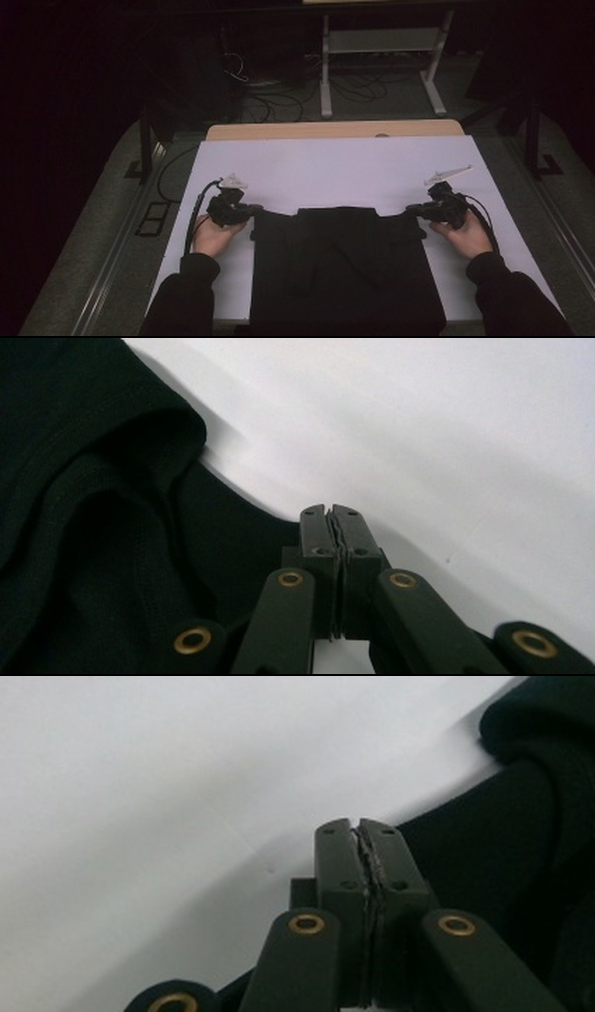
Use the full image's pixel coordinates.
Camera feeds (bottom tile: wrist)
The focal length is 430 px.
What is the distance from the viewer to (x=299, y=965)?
0.208 feet

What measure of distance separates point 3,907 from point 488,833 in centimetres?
14.8

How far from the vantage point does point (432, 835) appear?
0.133 meters

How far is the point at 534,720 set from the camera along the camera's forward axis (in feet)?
0.532

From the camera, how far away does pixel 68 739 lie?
0.493 feet

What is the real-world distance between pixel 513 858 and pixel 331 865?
74mm

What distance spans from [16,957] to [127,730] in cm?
8.0

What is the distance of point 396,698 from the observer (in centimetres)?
17.0

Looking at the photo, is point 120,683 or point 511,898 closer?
point 511,898

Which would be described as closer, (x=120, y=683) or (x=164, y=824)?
(x=164, y=824)

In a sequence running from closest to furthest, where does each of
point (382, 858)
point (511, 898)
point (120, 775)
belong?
point (382, 858), point (511, 898), point (120, 775)

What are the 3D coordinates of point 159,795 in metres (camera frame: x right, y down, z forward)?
(-0.046, -0.016, 0.144)

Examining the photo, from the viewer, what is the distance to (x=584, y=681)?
172 millimetres

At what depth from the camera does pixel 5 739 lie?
148 mm

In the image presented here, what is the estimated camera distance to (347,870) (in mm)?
87

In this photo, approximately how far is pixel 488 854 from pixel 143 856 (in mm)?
108

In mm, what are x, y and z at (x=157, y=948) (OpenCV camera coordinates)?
(-40, 30, 125)

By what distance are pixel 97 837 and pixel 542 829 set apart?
0.143m

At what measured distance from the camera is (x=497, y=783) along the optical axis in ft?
0.492

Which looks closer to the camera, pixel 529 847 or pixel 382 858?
pixel 382 858

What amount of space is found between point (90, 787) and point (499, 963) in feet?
0.434

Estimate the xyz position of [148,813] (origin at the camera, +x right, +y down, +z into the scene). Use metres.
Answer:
(-0.048, -0.010, 0.142)

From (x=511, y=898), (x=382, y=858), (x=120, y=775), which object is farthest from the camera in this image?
(x=120, y=775)
